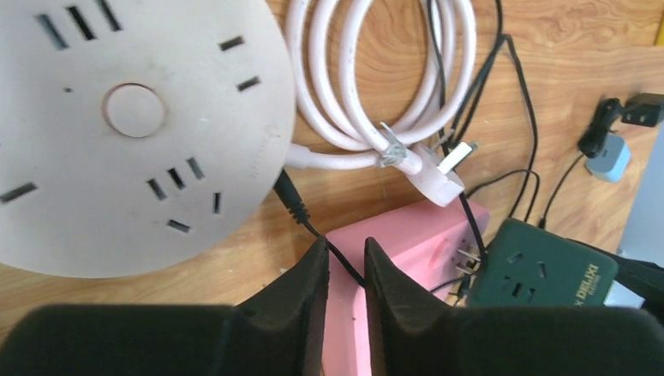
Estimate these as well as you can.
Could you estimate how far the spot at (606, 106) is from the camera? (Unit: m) The depth is 0.362 metres.
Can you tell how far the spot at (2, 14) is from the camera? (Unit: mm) 82 millimetres, roughly.
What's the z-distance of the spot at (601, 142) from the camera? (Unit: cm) Approximately 35.9 centimetres.
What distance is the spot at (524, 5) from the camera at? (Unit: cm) Close to 24.0 centimetres.
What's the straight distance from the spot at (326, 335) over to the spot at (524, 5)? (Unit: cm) Around 24.1 centimetres, point to point.
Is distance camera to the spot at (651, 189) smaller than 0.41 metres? no
